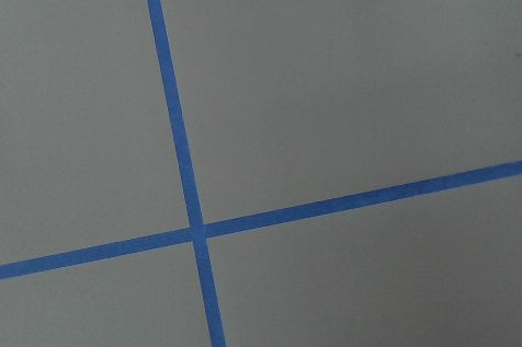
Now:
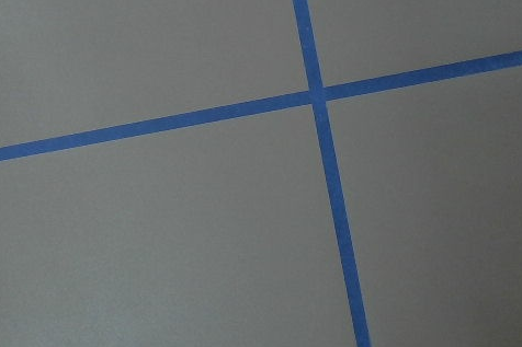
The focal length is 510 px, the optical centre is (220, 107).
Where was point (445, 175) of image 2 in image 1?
[322, 312]
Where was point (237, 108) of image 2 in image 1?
[119, 247]
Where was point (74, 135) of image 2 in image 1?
out of view
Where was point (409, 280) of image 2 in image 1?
out of view
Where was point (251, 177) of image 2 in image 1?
[132, 319]
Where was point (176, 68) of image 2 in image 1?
[58, 206]
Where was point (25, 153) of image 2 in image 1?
out of view
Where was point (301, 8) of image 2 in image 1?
[181, 147]
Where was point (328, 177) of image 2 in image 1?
[209, 317]
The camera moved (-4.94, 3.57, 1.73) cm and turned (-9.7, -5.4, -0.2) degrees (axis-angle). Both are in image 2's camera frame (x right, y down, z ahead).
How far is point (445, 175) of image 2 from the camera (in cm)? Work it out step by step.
In image 1: (322, 312)
Lens distortion: small
Corrected for the turn = (322, 312) rotated by (9.7, 5.4, 0.2) degrees = (366, 221)
Disparity in x = 366 - 445 = -79 px
Pixels from centre = 366 - 220 = 146 px
Depth = (focal length × move right - pixels from centre × move ahead) / disparity = (510 × (-4.94) - 146 × 1.73) / (-79) = (-2519.4 - 252.58) / (-79) = -2771.98 / (-79) = 35.1 cm
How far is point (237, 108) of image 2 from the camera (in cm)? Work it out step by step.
In image 1: (119, 247)
Lens distortion: small
Corrected for the turn = (119, 247) rotated by (9.7, 5.4, 0.2) degrees = (170, 156)
Disparity in x = 170 - 237 = -67 px
Pixels from centre = 170 - 220 = -50 px
Depth = (focal length × move right - pixels from centre × move ahead) / disparity = (510 × (-4.94) - (-50) × 1.73) / (-67) = (-2519.4 - (-86.5)) / (-67) = -2432.9 / (-67) = 36.3 cm
